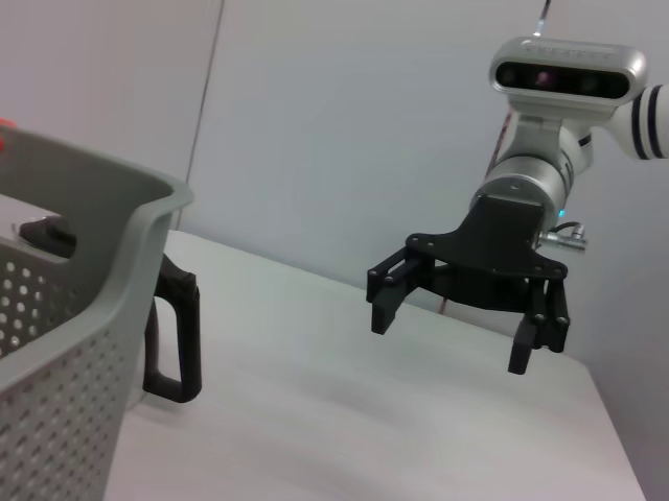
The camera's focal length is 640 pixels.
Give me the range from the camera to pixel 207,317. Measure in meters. 0.642 m
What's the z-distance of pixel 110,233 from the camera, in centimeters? 32.9 cm
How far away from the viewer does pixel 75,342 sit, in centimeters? 21.3 cm
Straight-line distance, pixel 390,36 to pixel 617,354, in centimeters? 49.0 cm
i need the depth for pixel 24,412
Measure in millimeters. 210 mm
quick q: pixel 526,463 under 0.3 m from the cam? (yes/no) No
